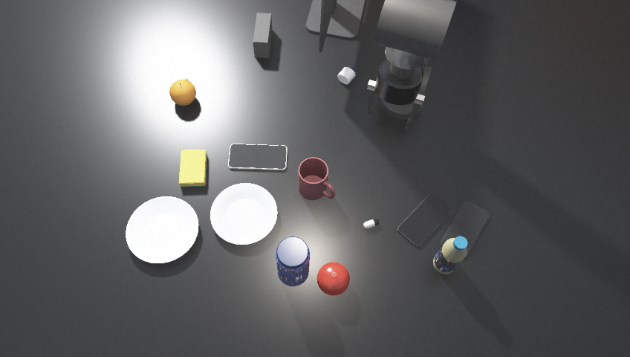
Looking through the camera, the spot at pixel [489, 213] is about 4.5 feet away.
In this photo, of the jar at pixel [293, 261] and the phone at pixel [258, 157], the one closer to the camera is the jar.
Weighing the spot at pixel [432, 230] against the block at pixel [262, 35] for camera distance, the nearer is the spot at pixel [432, 230].
